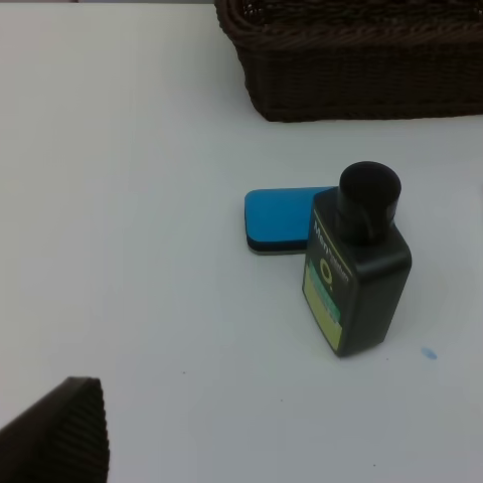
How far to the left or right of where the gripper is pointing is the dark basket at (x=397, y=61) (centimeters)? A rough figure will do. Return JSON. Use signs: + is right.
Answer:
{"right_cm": 9}
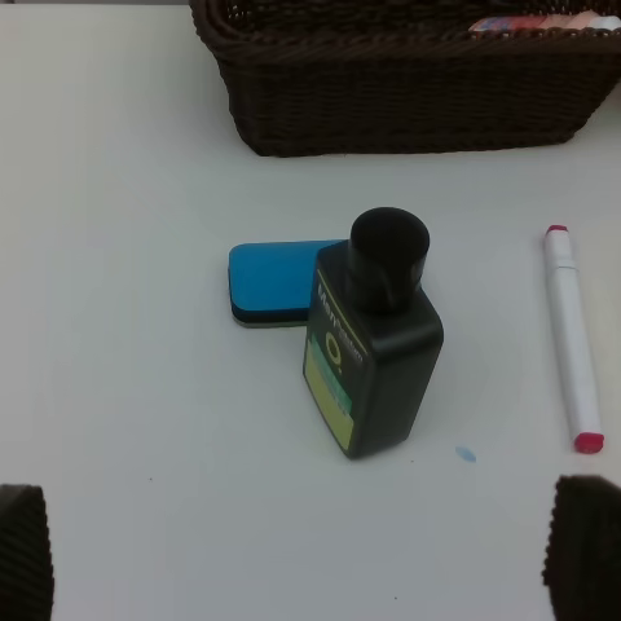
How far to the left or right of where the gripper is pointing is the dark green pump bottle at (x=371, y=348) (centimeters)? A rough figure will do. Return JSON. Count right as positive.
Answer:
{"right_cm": 4}
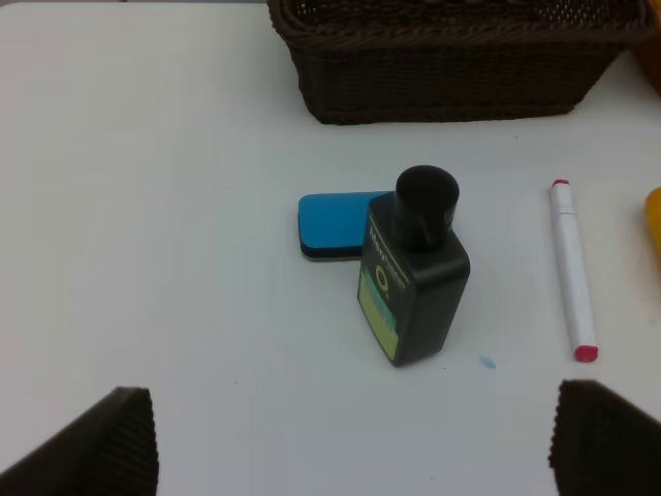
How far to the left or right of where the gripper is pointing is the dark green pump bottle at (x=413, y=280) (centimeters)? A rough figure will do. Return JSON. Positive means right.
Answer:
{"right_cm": 4}
